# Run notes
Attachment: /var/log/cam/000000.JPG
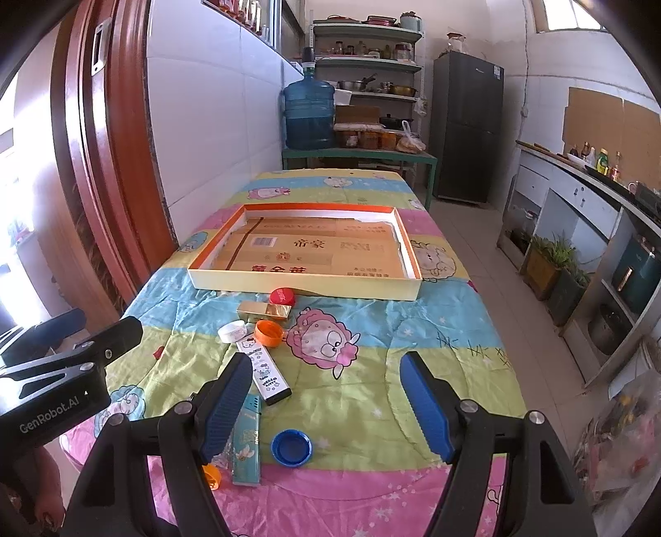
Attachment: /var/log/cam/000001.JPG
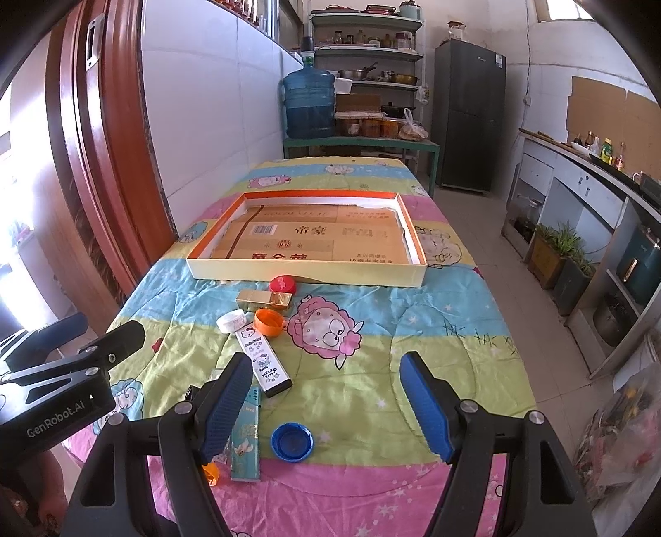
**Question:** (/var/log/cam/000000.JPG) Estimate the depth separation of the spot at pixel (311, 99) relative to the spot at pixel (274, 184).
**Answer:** My estimate is 32.2 centimeters.

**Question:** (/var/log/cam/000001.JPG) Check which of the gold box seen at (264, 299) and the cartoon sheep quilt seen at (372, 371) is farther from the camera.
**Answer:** The gold box, by depth.

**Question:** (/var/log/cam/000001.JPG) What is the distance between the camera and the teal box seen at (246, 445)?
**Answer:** I'd estimate 15.5 centimeters.

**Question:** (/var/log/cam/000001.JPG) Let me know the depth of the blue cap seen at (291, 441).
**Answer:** Estimated at 16.5 centimeters.

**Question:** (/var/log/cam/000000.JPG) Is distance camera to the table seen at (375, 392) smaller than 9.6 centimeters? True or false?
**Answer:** False

